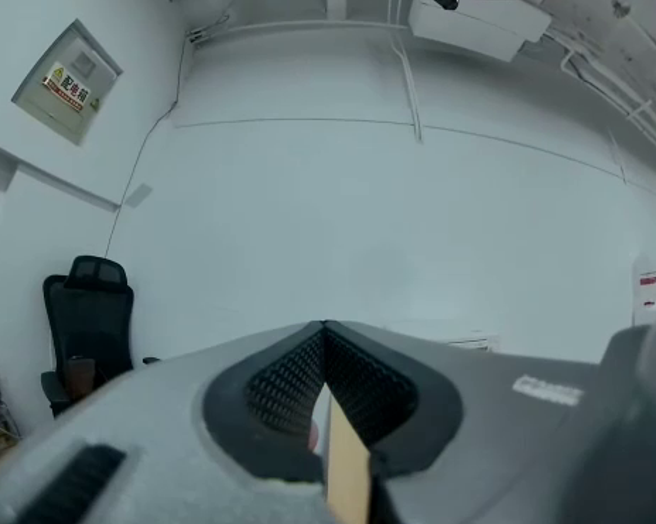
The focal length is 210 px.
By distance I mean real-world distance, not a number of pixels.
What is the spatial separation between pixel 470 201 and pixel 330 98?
3.408 feet

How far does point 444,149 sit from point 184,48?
7.028ft

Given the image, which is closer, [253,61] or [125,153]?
[125,153]

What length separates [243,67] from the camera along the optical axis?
1106mm

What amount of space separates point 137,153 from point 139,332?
3.730ft

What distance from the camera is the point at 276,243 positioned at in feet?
3.362

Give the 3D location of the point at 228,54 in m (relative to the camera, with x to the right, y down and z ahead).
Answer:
(-0.817, -1.661, 1.116)

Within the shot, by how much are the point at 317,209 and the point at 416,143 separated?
696 millimetres

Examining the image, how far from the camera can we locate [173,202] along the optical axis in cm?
105.6

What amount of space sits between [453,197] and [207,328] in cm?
145.8

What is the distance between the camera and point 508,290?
0.988m

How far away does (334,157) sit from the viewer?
105.1 cm

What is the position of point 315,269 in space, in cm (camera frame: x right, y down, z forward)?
(-5.6, 3.4, 101.3)

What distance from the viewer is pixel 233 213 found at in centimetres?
104.1

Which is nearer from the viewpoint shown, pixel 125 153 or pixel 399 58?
pixel 125 153

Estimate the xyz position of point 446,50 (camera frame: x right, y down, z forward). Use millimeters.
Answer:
(1021, -1669, 1089)

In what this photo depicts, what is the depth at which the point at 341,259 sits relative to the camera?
1.015 metres

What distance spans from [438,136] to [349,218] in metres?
0.761

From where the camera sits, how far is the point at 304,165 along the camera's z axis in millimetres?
1051

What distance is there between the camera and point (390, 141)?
3.449ft
